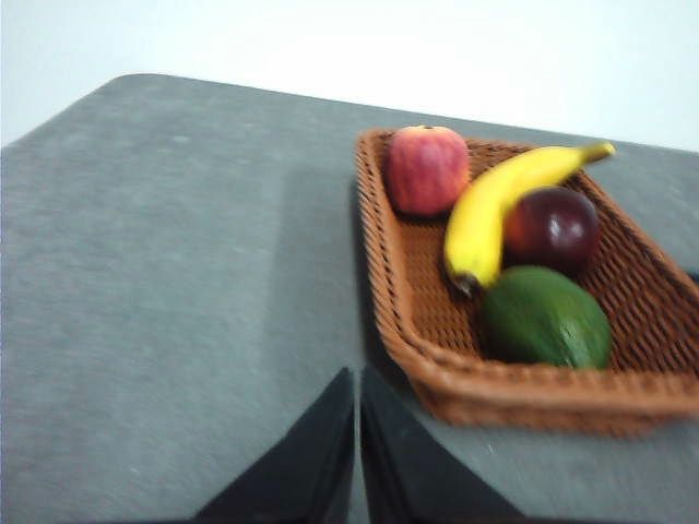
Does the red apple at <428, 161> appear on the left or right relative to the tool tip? Right
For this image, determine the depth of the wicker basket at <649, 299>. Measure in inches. Roughly 12 inches
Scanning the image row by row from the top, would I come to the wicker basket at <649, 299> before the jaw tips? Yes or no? Yes
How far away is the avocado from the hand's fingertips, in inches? Roughly 6 inches
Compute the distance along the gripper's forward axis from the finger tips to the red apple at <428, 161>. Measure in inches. Roughly 11 inches
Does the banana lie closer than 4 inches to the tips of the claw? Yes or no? No
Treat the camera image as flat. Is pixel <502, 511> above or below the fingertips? Below
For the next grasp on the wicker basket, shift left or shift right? Right
